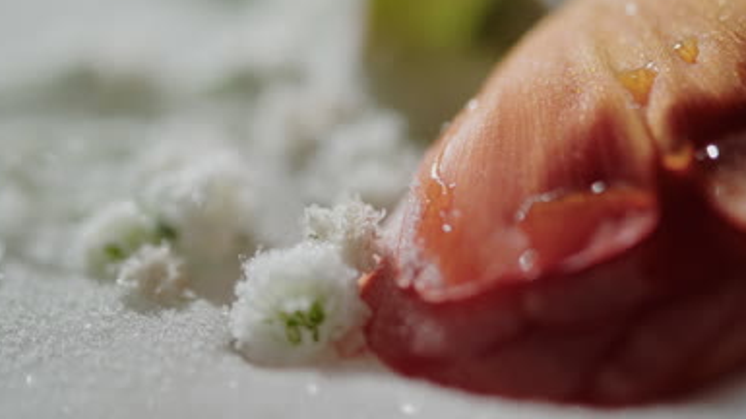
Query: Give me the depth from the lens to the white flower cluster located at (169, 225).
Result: about 3.9 inches
